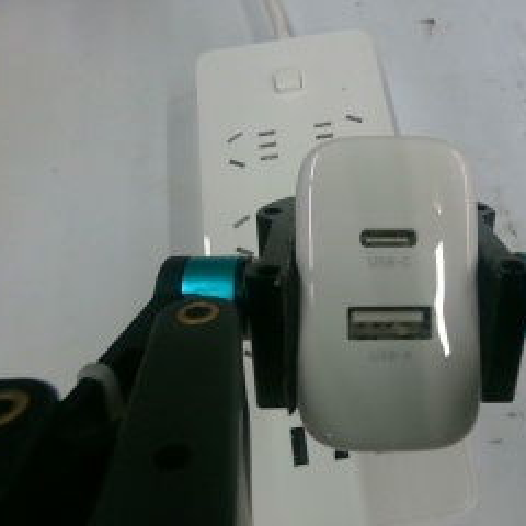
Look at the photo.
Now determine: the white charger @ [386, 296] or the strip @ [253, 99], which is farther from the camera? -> The strip sits farther back.
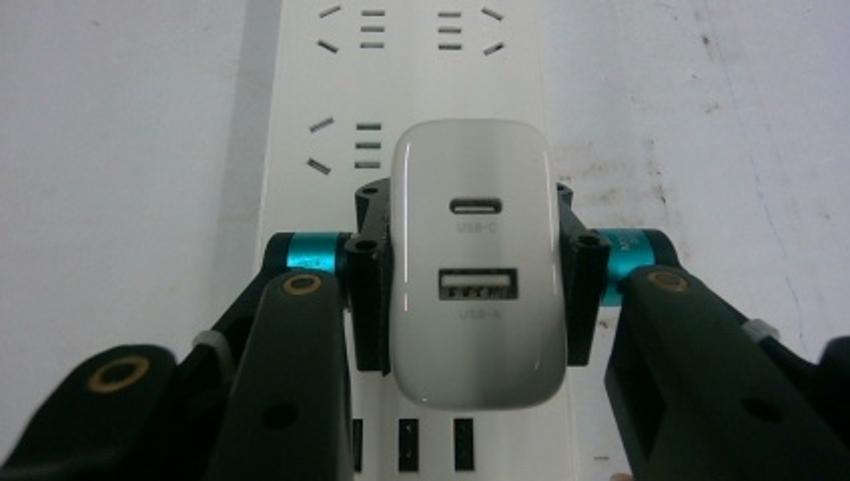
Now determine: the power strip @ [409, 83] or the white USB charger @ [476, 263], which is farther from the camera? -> The power strip sits farther back.
